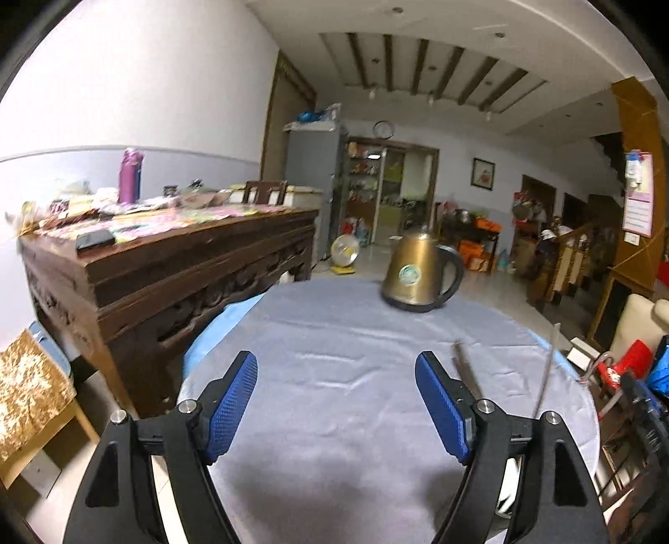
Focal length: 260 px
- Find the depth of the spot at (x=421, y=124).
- The camera is 382.7 cm from the spot at (x=421, y=124).
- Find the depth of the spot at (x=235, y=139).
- The camera is 183.6 cm from the spot at (x=235, y=139).
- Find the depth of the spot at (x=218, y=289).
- The camera is 51.2 cm from the spot at (x=218, y=289).
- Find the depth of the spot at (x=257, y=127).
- The camera is 210.2 cm from the spot at (x=257, y=127).
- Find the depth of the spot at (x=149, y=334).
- The camera is 32.4 cm from the spot at (x=149, y=334).
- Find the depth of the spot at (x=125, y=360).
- The camera is 27.2 cm from the spot at (x=125, y=360).
